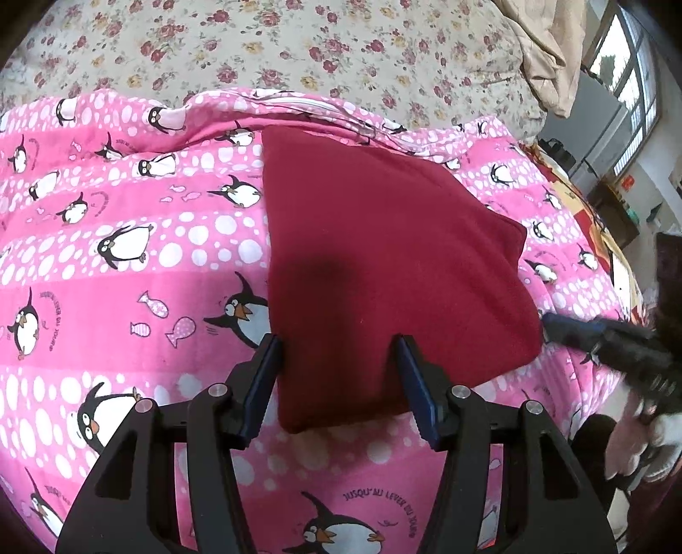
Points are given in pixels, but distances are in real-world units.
Q1. I'd like to know the distance between the point at (x=164, y=390) and the point at (x=357, y=313). Answer in a sentence.
A1. The 3D distance between the point at (x=164, y=390) and the point at (x=357, y=313) comes to 11.4cm.

Q2. I'd like to know the distance between the point at (x=183, y=386) and the point at (x=299, y=194). Answer in a sentence.
A2. The 3D distance between the point at (x=183, y=386) and the point at (x=299, y=194) comes to 14.6cm.

Q3. I'd like to know the distance between the point at (x=197, y=208) and the point at (x=208, y=195). Answer in a sentence.
A3. The 3D distance between the point at (x=197, y=208) and the point at (x=208, y=195) comes to 2.4cm.

Q4. what depth is the point at (x=183, y=386) at
Answer in a sentence.
A4. In this image, the depth of the point at (x=183, y=386) is roughly 11.4cm.

Q5. How far does the camera sit from the point at (x=164, y=390)? Answer in a sentence.
A5. The distance from the camera to the point at (x=164, y=390) comes out to 10.9cm.

Q6. I want to know how far the point at (x=357, y=313) is from the camera. Answer in a sentence.
A6. The point at (x=357, y=313) is at a depth of 13.4cm.

Q7. How far is the point at (x=318, y=405) from me, looking through this camera? Answer in a sentence.
A7. Looking through the camera, the point at (x=318, y=405) is about 11.5cm away.

Q8. What distance separates the point at (x=299, y=194) from the camera? Answer in a sentence.
A8. The camera is separated from the point at (x=299, y=194) by 18.1cm.

